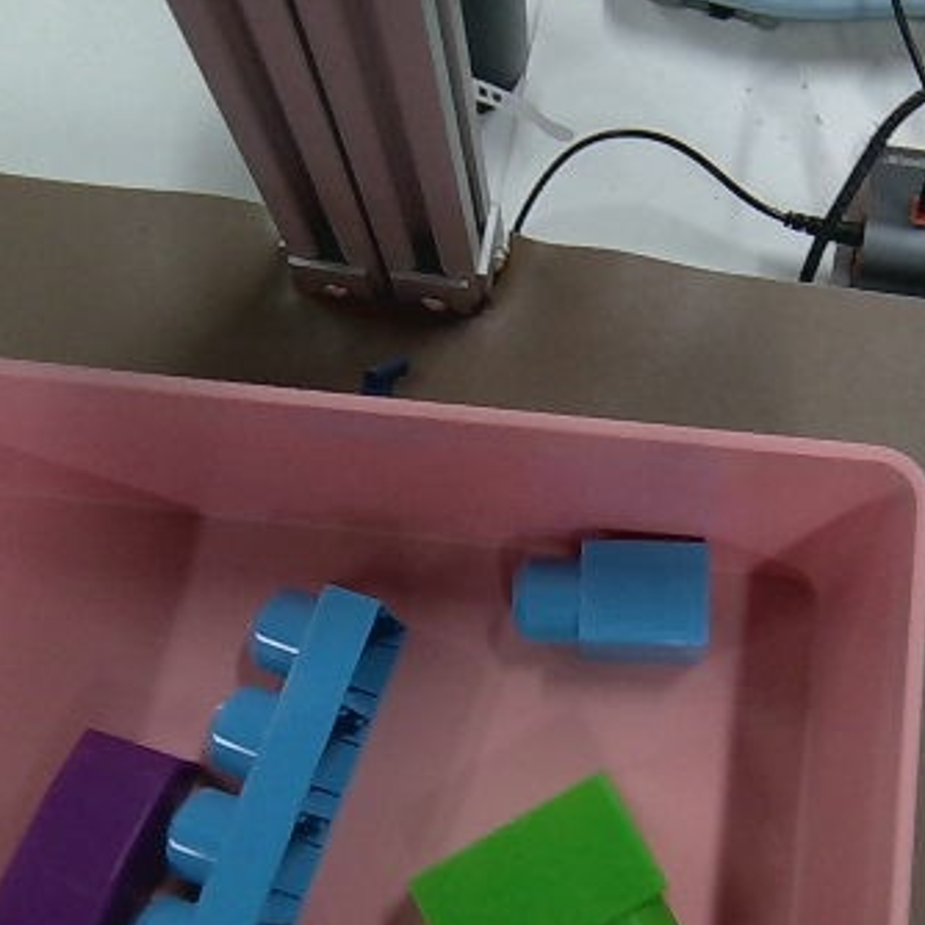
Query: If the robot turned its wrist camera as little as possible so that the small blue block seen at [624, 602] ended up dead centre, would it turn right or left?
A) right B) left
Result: A
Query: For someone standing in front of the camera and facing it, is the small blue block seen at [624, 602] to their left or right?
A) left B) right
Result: A
